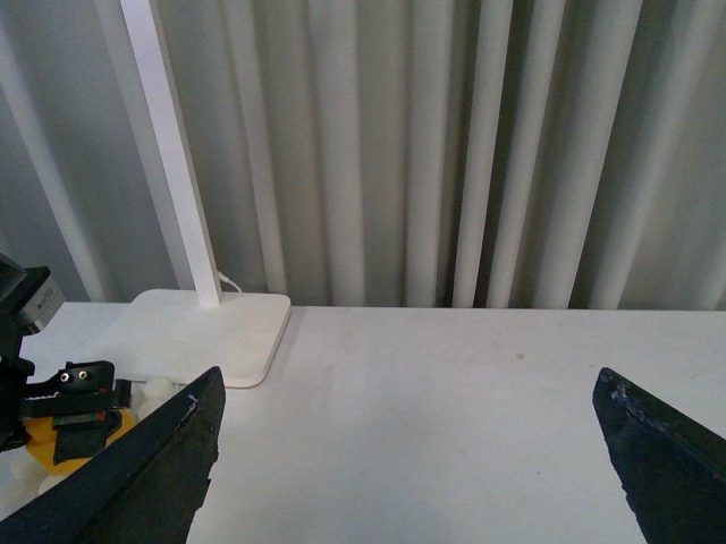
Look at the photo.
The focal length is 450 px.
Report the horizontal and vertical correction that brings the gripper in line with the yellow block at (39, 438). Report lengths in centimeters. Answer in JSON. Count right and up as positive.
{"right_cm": -21.3, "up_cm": -15.9}
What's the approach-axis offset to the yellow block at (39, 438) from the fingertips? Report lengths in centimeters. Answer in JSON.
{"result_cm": 11.7}
